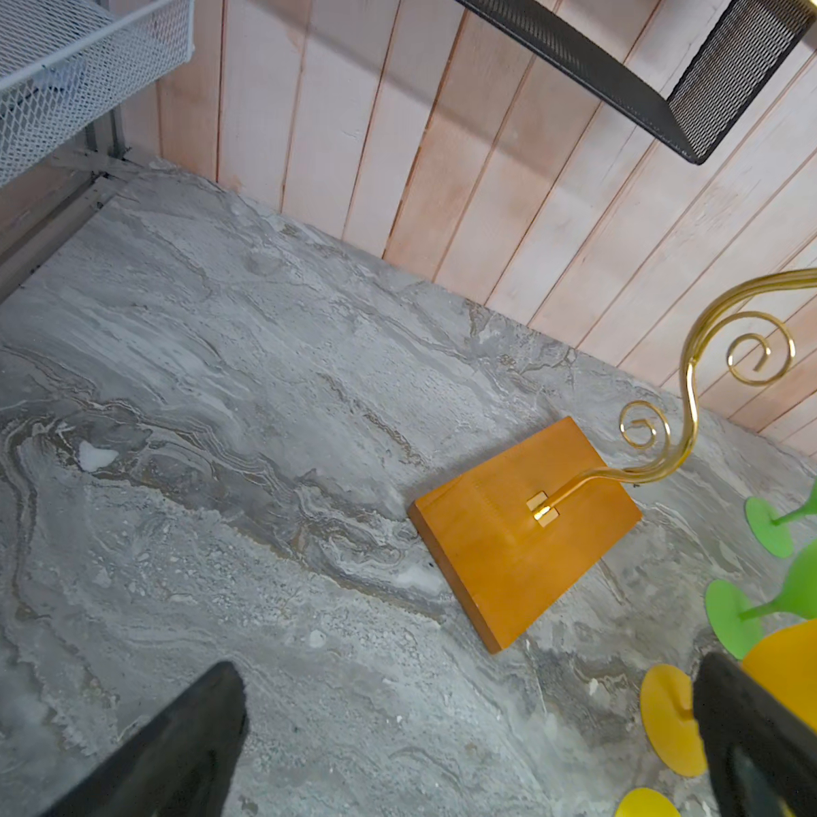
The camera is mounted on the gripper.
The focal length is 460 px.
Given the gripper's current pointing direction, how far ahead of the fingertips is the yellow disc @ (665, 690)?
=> approximately 17.7 cm
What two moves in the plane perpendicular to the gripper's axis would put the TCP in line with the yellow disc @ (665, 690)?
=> 16.0 cm to the right, 26.7 cm down
